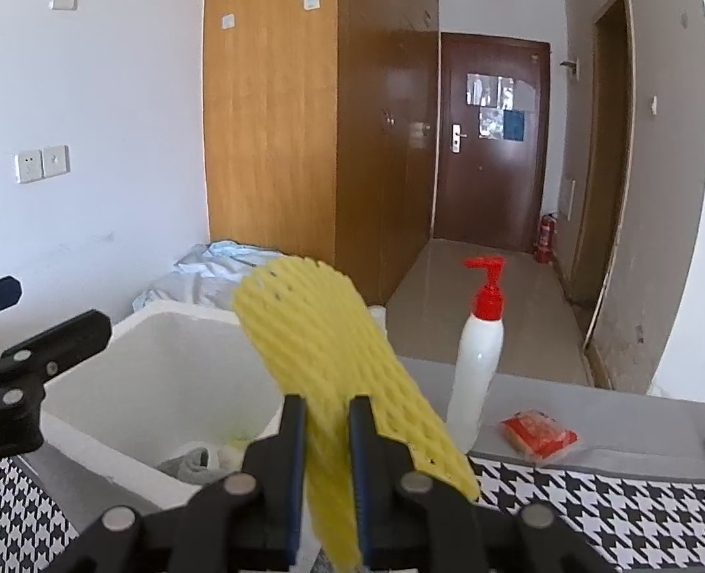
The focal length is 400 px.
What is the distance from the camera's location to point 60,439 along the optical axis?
15.3 centimetres

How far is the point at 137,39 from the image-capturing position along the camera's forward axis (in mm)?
1031

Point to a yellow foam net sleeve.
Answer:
[326, 330]

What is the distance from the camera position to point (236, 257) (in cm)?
152.4

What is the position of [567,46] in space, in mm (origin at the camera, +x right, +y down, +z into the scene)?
(1962, -2155, 2723)

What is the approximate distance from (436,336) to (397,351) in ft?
0.93

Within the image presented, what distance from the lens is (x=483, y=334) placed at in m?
0.33

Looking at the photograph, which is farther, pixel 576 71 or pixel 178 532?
pixel 576 71

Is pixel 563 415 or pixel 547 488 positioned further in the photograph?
pixel 563 415

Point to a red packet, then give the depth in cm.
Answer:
[539, 434], 36.4 cm

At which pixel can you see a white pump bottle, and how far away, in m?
[479,356], 0.328 m

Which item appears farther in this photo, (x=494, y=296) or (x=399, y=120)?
(x=399, y=120)

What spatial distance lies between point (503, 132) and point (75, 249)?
11.318 feet

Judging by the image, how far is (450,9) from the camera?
299.8 cm

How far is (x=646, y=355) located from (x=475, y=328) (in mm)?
1346

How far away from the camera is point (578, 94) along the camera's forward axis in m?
2.53

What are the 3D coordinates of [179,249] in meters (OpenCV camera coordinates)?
(-0.687, -0.151, 1.485)

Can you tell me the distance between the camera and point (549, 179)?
3.29 meters

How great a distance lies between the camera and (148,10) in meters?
1.03

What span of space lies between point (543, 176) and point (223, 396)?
12.152ft
